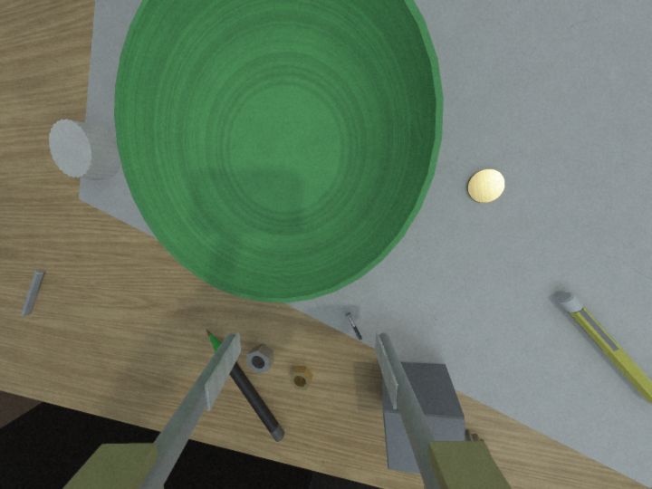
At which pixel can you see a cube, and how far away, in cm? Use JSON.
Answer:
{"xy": [434, 407], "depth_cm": 14.3}

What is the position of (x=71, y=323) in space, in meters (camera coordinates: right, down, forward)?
(-0.276, 0.086, 0.261)

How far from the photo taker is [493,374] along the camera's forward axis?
170 millimetres

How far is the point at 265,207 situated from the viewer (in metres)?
0.177

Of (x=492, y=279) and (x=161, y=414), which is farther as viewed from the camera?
(x=161, y=414)

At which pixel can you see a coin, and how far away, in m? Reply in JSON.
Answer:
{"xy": [485, 186], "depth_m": 0.145}

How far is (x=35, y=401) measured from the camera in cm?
170.1

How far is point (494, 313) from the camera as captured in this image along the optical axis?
0.528 feet

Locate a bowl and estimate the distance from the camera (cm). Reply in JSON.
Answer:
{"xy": [278, 137], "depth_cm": 16.4}

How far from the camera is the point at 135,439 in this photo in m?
0.609

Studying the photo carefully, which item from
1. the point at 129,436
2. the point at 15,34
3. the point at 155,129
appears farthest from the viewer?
the point at 129,436

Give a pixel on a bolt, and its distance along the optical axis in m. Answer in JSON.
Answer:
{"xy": [353, 325], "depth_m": 0.182}

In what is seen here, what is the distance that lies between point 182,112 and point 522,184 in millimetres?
220

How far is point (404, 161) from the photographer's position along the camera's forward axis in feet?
0.429

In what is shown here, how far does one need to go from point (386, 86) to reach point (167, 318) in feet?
0.848

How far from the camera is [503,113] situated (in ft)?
0.448

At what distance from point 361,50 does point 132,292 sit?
27.3cm

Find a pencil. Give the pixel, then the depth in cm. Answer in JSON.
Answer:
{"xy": [607, 343], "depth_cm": 14.3}

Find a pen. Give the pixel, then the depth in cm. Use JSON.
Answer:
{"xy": [252, 397], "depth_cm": 21.4}

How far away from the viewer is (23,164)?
0.227 m

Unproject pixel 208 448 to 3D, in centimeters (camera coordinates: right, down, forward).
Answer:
(-28.6, 49.7, 58.7)

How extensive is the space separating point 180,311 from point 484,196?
0.259 m

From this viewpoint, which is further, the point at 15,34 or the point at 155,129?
the point at 15,34
